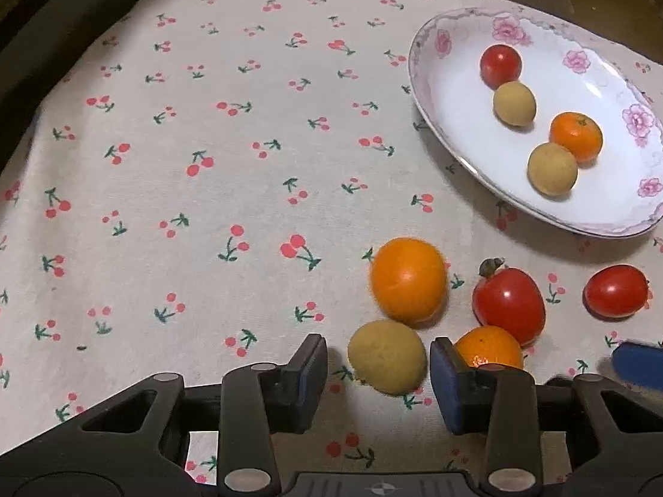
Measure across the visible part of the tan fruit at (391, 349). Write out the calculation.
Actual span ≈ 2.8 cm
Endpoints: (372, 388), (404, 324)
Span in the image = √((404 - 372)² + (388 - 324)²) = 72 px
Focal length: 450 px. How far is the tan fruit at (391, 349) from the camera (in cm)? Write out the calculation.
Depth = focal length · actual span / span in the image = 450 · 2.8 / 72 = 17.5 cm
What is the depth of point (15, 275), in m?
0.152
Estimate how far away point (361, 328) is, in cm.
17.7
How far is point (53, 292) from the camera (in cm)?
15.7
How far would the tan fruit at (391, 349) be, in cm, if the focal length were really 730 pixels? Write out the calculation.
Depth = focal length · actual span / span in the image = 730 · 2.8 / 72 = 28.4 cm
